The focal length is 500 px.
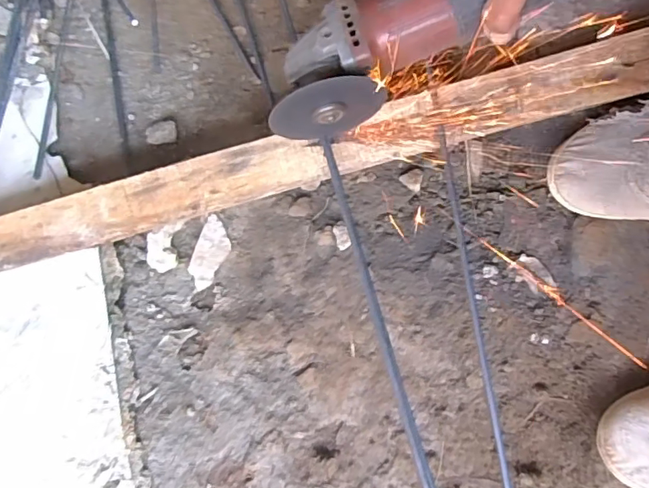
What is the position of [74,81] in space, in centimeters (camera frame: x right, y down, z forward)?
(-31.2, -20.4, 65.4)

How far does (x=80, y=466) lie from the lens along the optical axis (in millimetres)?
525

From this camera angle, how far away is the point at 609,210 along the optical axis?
0.45 m

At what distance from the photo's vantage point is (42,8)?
65.2 cm

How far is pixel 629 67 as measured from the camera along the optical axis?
1.469ft

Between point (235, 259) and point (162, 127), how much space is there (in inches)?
6.88

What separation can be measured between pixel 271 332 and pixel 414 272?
169mm

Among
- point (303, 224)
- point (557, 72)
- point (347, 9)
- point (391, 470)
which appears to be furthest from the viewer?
point (303, 224)

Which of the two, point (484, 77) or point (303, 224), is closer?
point (484, 77)

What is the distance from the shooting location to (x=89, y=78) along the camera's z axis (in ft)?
2.14

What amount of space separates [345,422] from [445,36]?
39.0 centimetres

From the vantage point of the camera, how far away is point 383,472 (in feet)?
1.70

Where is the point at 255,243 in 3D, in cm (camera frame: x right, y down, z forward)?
(-7.8, 0.0, 58.0)

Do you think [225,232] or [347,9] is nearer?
[347,9]

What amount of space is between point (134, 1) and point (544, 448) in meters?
0.71

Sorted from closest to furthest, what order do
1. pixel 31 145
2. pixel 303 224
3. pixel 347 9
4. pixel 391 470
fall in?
pixel 347 9, pixel 391 470, pixel 303 224, pixel 31 145

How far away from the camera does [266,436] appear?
0.52 metres

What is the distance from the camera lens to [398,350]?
0.54 m

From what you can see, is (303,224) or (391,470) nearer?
(391,470)

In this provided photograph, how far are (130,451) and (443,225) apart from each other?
1.307 ft

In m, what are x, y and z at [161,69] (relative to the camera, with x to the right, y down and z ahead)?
(-0.198, -0.213, 0.628)

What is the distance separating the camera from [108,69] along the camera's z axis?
2.127ft

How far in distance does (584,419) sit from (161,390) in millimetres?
436
